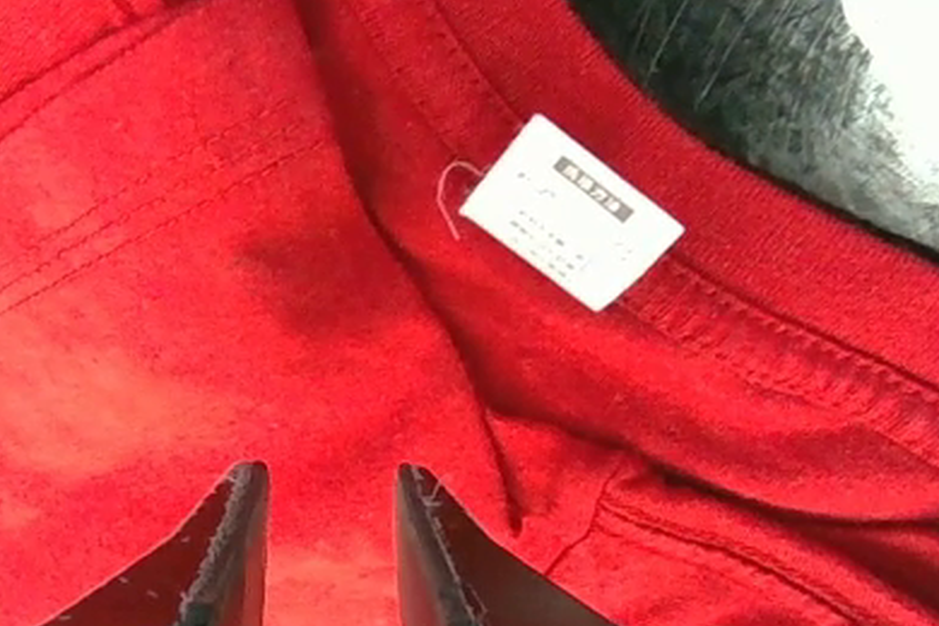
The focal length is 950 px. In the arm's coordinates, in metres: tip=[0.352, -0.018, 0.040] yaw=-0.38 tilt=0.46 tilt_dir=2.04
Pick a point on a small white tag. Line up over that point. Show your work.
Small white tag: pixel (552, 203)
Spot straight below the gripper: (369, 415)
Gap right in the image ≈ 0.028 m
Gap up in the image ≈ 0.044 m
Image right, in the arm's axes = (cos(yaw), sin(yaw)) = (cos(-0.38), sin(-0.38)) = (0.929, -0.371)
Image up, in the arm's axes = (-sin(yaw), cos(yaw)) = (0.371, 0.929)
Move = gap right * image right + gap up * image up = 0.028 * (0.929, -0.371) + 0.044 * (0.371, 0.929) = (0.042, 0.030) m
New position = tip + move = (0.352, -0.018) + (0.042, 0.030) = (0.394, 0.012) m
Distance to move = sqrt(0.042^2 + 0.030^2) = 0.052 m
Lined up before the move (within 0.02 m)? 0.052 >= 0.02, so no
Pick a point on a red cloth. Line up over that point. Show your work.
Red cloth: pixel (133, 58)
Spot straight below the gripper: (369, 415)
Gap right in the image ≈ -0.035 m
Gap up in the image ≈ 0.060 m
Image right, in the arm's axes = (cos(yaw), sin(yaw)) = (cos(-0.38), sin(-0.38)) = (0.929, -0.371)
Image up, in the arm's axes = (-sin(yaw), cos(yaw)) = (0.371, 0.929)
Move = gap right * image right + gap up * image up = -0.035 * (0.929, -0.371) + 0.060 * (0.371, 0.929) = (-0.010, 0.069) m
New position = tip + move = (0.352, -0.018) + (-0.010, 0.069) = (0.342, 0.051) m
Distance to move = sqrt((-0.010)^2 + 0.069^2) = 0.070 m
Lined up before the move (within 0.02 m)? 0.070 >= 0.02, so no
